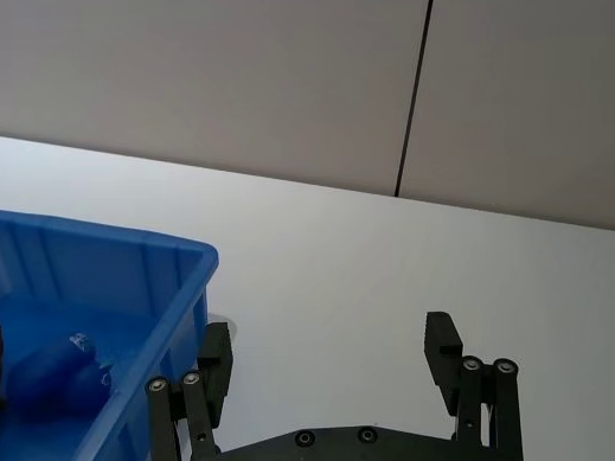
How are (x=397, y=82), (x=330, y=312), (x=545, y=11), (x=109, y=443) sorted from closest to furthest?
(x=109, y=443) → (x=330, y=312) → (x=545, y=11) → (x=397, y=82)

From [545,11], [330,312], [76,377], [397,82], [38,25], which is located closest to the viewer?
[76,377]

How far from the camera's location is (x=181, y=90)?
51.6 cm

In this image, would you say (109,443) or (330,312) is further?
(330,312)

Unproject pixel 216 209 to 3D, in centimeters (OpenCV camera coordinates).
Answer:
(-9.3, -2.2, 47.9)

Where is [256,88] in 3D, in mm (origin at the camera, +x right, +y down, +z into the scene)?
(-55, -153, 496)

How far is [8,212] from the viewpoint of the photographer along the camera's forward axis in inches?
12.77

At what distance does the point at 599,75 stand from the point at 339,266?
0.979ft

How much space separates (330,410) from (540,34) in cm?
37.1

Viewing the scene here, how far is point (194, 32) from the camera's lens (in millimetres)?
478

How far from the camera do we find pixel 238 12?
45.8 centimetres

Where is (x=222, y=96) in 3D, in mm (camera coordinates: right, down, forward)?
(-94, -147, 509)

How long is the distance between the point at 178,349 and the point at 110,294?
94 mm

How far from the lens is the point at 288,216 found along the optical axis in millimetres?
476

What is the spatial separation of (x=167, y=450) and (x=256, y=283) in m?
0.262

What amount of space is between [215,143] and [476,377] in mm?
452

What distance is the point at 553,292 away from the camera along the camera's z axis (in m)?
0.402

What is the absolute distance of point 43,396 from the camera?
264 millimetres

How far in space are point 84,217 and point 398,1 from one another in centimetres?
36.2

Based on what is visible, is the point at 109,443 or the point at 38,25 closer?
the point at 109,443

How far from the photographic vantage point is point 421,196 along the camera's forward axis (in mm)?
525

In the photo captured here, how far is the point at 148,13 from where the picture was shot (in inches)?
18.77
